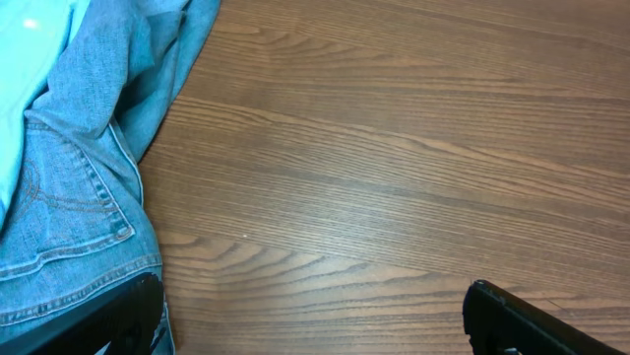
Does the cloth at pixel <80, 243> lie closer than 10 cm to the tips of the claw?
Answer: No.
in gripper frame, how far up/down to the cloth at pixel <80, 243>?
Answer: Down 10.5 cm.
